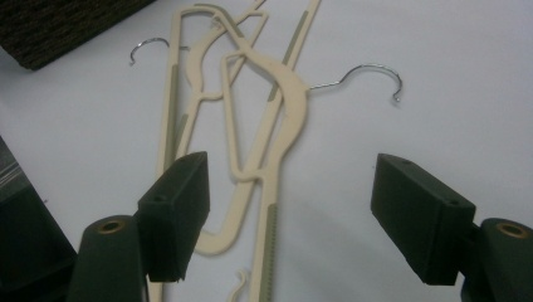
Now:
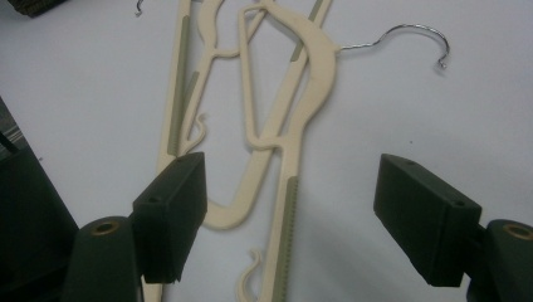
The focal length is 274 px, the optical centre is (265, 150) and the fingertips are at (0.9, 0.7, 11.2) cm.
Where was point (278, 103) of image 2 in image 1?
[258, 139]
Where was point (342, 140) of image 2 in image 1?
[315, 169]
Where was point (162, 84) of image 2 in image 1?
[155, 127]
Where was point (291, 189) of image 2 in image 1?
[271, 215]
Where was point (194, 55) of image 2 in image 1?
[183, 100]
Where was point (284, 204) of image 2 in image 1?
[266, 229]
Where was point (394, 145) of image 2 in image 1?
[360, 170]
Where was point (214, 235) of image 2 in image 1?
[205, 260]
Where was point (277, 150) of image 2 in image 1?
[258, 181]
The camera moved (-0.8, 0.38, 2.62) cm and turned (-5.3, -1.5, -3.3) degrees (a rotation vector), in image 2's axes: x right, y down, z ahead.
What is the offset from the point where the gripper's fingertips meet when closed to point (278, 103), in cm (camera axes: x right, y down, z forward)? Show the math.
Same point in image 1: (258, 139)
Lens distortion: small
Without the rotation = (258, 139) rotated by (5.3, 1.5, 3.3) degrees = (267, 113)
Parallax in x = 267 - 278 = -11 px
Pixels from centre = 267 - 265 = 2 px
Depth = (focal length * move right - pixels from centre * move ahead) / parallax = (274 * (-0.8) - 2 * 2.62) / (-11) = (-219.2 - 5.24) / (-11) = -224.44 / (-11) = 20.4 cm
Right of the camera = (x - centre x) * depth / focal length = (278 - 265) * 20.4 / 274 = 1.0 cm
Down from the camera = (y - centre y) * depth / focal length = (103 - 150) * 20.4 / 274 = -3.5 cm
Offset = (right, down, depth) - fingertips = (1.0, -3.5, 20.4) - (0.9, 0.7, 11.2) = (0.1, -4.2, 9.2) cm
Is that point where the fingertips would close? no
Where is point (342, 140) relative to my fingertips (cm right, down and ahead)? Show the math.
Same point in image 1: (315, 169)
Lens distortion: small
Without the rotation = (315, 169) rotated by (5.3, 1.5, 3.3) degrees = (322, 147)
Parallax in x = 322 - 342 = -20 px
Pixels from centre = 322 - 265 = 57 px
Depth = (focal length * move right - pixels from centre * move ahead) / parallax = (274 * (-0.8) - 57 * 2.62) / (-20) = (-219.2 - 149.34) / (-20) = -368.54 / (-20) = 18.4 cm
Right of the camera = (x - centre x) * depth / focal length = (342 - 265) * 18.4 / 274 = 5.2 cm
Down from the camera = (y - centre y) * depth / focal length = (140 - 150) * 18.4 / 274 = -0.7 cm
Offset = (right, down, depth) - fingertips = (5.2, -0.7, 18.4) - (0.9, 0.7, 11.2) = (4.3, -1.4, 7.2) cm
Is that point where the fingertips would close? no
